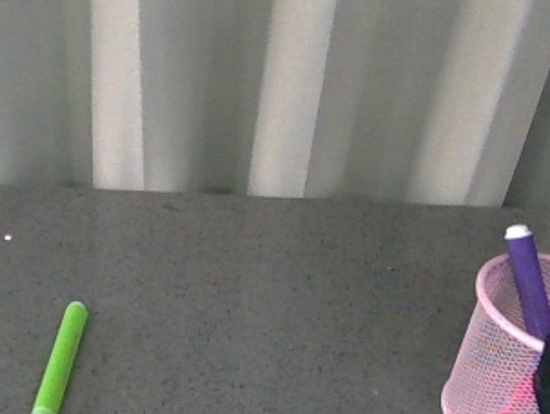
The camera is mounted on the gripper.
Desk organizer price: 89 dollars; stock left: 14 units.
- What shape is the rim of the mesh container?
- The rim of the mesh container is round.
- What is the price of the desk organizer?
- The desk organizer costs 89 dollars.
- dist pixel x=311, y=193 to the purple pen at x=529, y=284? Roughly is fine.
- Around 315 mm.
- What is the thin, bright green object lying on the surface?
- A green marker.
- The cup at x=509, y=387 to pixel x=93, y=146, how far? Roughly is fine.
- Around 400 mm.
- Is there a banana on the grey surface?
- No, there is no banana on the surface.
